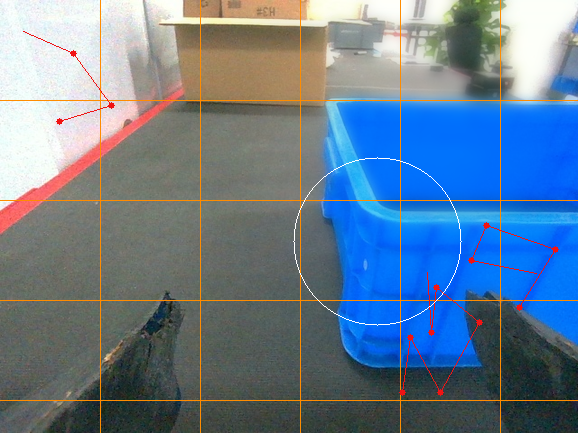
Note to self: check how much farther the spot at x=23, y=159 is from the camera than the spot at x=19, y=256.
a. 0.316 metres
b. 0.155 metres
b
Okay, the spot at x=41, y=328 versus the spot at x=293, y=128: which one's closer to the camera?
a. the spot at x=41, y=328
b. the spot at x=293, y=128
a
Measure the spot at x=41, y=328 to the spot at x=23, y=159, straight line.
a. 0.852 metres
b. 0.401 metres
b
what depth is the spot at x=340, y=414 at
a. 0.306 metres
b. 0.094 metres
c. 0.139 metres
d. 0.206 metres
a
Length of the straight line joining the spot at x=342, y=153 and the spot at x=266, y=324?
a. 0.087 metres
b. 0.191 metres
b
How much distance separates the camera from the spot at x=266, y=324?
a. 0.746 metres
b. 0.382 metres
b
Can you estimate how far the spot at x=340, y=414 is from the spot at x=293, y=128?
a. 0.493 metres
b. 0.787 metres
b
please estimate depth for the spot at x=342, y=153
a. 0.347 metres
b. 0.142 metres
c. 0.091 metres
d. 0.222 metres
a
